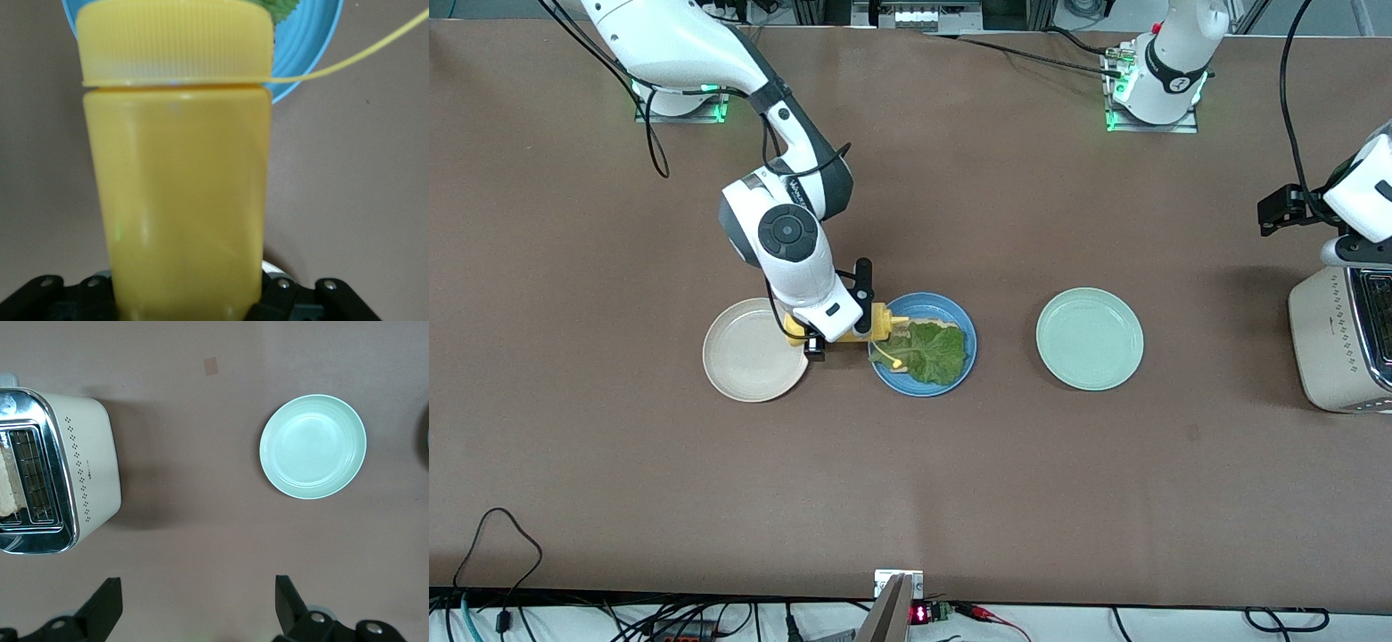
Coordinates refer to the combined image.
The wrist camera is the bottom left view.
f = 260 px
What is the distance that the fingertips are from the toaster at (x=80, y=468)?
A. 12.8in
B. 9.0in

A. 12.8in

